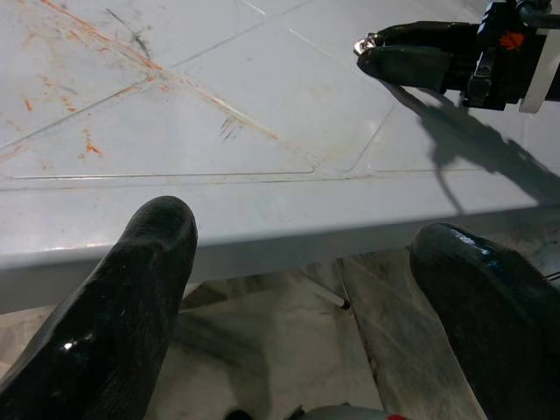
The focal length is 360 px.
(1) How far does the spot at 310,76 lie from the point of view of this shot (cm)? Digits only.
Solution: 25
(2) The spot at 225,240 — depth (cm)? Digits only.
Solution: 15
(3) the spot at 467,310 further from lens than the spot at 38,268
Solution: No.
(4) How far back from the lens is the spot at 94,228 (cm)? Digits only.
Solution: 13
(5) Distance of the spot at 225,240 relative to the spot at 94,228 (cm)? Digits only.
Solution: 5
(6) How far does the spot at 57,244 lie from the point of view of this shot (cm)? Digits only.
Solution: 13
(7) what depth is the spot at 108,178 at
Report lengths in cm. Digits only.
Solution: 15
